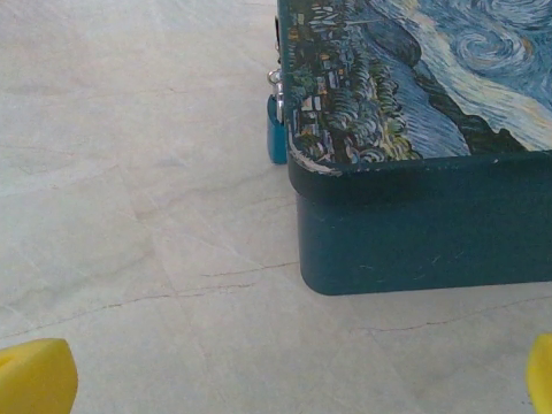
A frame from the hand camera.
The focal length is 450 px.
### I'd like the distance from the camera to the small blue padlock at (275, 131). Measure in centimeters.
21.4 cm

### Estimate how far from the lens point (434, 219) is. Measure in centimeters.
13.9 cm

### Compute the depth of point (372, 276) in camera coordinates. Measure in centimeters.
16.6 cm

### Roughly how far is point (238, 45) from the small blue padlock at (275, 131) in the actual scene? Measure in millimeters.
110 mm

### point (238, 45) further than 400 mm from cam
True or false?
False

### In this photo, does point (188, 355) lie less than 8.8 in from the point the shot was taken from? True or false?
True

